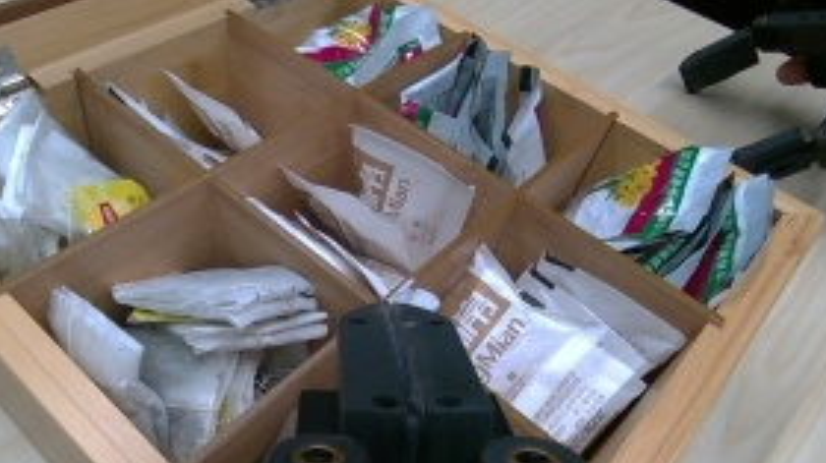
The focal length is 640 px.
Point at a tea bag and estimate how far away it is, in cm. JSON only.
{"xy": [95, 340], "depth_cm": 16.0}
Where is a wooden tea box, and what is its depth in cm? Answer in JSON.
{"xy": [116, 28], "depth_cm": 23.6}
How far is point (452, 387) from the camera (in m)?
0.09
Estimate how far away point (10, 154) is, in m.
0.20
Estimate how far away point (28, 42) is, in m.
0.22
